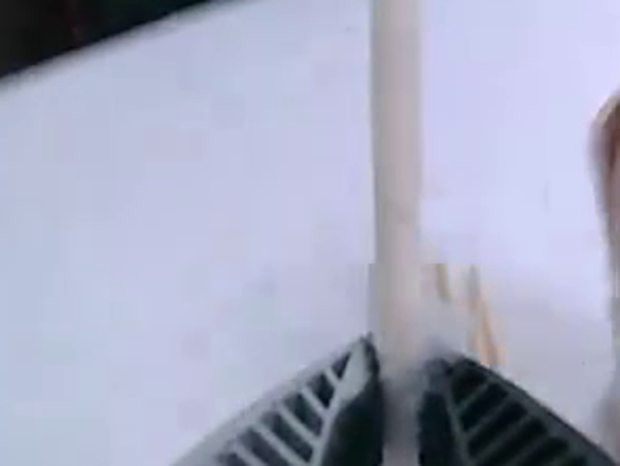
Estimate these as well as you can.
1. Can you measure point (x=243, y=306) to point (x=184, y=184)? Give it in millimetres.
~68 millimetres
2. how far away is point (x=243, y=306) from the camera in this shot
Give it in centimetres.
~38.3 centimetres
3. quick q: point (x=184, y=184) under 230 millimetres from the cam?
Nope
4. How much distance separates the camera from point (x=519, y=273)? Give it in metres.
~0.353 metres
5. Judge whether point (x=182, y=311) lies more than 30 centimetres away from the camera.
Yep
